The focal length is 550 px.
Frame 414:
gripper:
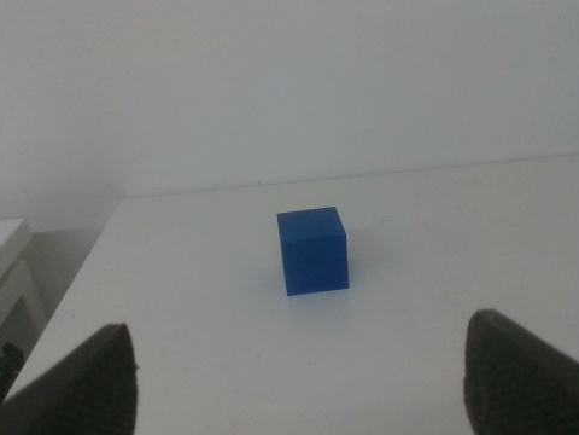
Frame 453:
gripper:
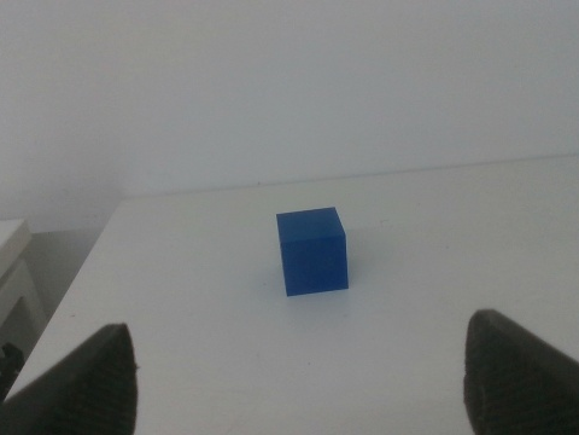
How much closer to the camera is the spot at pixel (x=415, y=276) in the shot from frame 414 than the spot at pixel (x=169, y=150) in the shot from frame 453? 16.8 centimetres
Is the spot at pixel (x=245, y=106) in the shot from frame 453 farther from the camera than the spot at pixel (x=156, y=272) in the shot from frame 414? yes
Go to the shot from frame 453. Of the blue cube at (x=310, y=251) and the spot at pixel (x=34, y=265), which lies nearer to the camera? the blue cube at (x=310, y=251)
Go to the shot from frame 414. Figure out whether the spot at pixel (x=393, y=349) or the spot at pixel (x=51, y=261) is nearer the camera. the spot at pixel (x=393, y=349)
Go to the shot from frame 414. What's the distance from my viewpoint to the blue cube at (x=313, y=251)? around 41.9 centimetres
